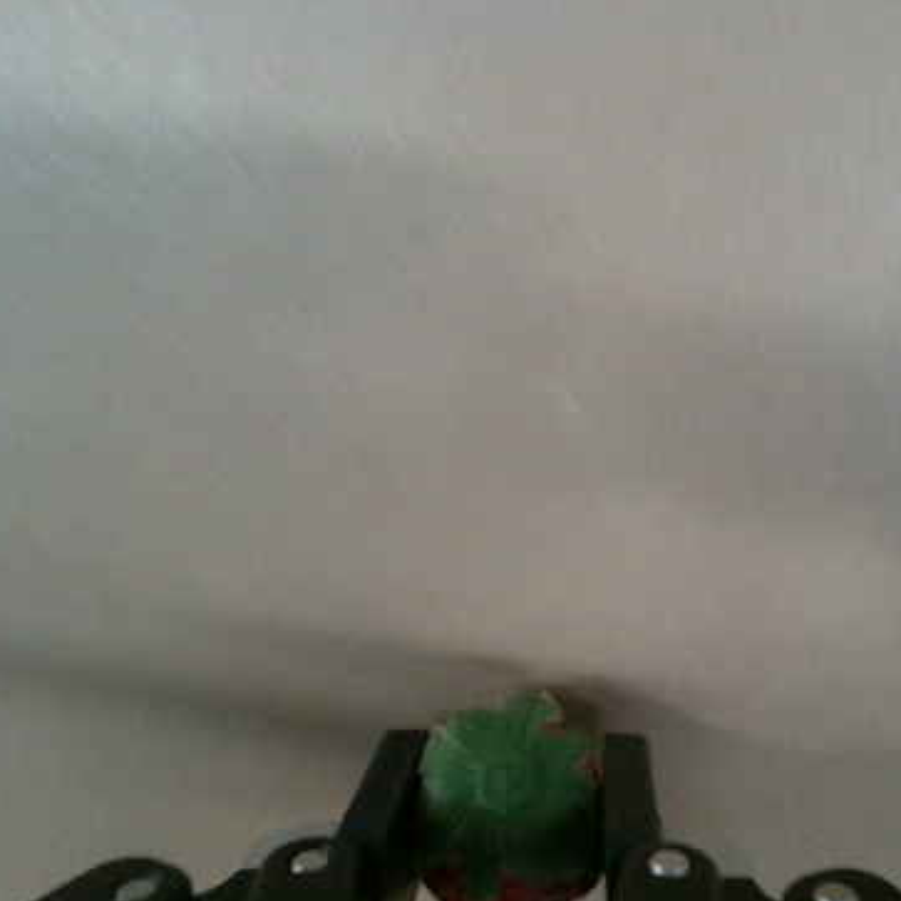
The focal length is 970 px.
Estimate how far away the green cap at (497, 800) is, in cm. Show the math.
Real span: about 2.5 cm
Endpoints: (423, 803), (597, 797)
Span in the image = sqrt((597 - 423)^2 + (803 - 797)^2) = 174 px
Distance = focal length * real span / span in the image = 970 * 2.5 / 174 = 13.9 cm
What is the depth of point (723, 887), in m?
0.122
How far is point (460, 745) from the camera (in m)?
0.141
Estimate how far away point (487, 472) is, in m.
0.150
